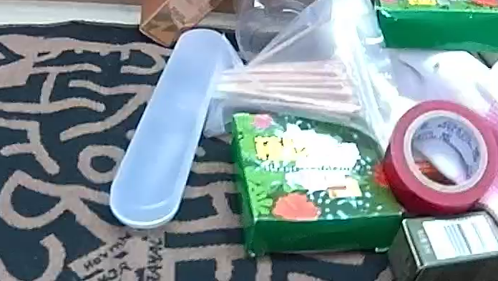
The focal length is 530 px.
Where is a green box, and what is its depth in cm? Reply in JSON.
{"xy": [312, 184], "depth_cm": 20.3}
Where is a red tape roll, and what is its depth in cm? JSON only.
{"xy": [436, 129], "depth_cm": 20.8}
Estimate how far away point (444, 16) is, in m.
0.22
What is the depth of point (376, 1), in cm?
23.5
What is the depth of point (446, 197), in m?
0.19
